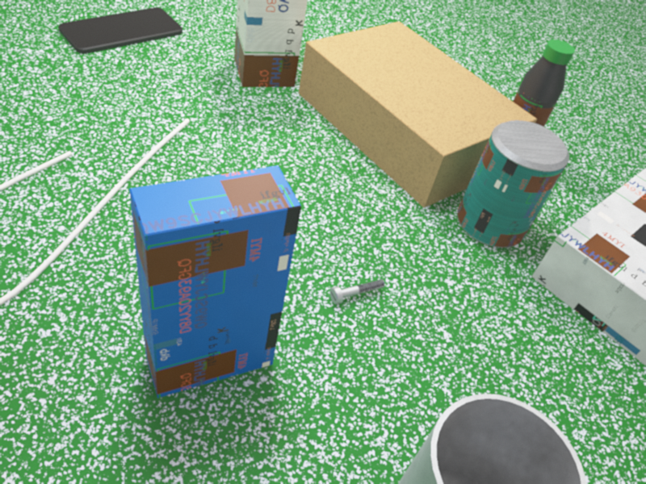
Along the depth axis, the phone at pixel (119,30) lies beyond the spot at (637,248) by 8.5 inches.
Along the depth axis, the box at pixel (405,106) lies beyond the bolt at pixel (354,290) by 4.2 inches.
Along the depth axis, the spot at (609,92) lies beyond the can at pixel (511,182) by 13.2 inches.
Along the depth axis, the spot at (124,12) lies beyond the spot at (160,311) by 17.1 inches.
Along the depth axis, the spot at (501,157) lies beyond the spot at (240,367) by 3.4 inches.
